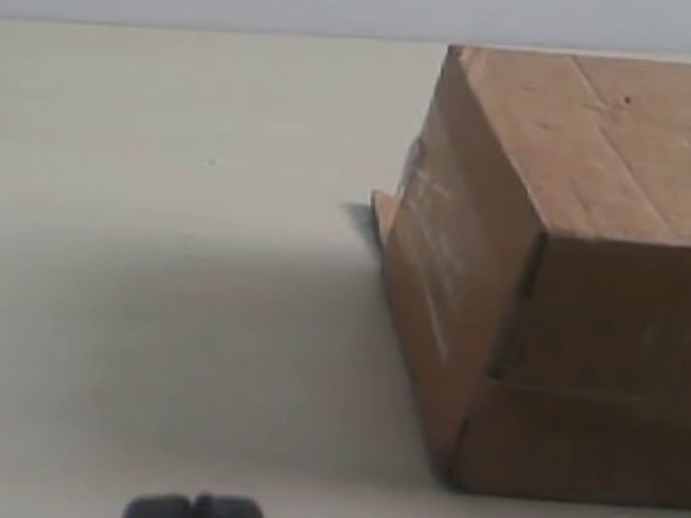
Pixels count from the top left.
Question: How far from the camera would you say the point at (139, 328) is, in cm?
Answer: 42.7 cm

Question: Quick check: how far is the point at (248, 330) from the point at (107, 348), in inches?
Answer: 2.3 in

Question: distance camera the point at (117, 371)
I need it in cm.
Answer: 40.5 cm

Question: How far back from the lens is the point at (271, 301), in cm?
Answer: 45.8 cm

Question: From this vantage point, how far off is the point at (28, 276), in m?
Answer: 0.444 m

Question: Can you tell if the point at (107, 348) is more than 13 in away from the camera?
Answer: Yep

